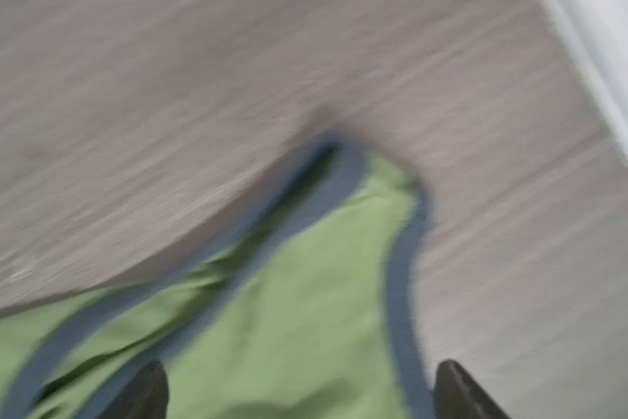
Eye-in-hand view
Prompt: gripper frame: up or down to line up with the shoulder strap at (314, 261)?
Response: Move the gripper down.

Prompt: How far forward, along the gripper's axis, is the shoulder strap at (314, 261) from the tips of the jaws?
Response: Still 0.107 metres.

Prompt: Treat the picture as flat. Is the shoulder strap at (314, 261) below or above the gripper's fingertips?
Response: The shoulder strap at (314, 261) appears above the gripper's fingertips in the picture.

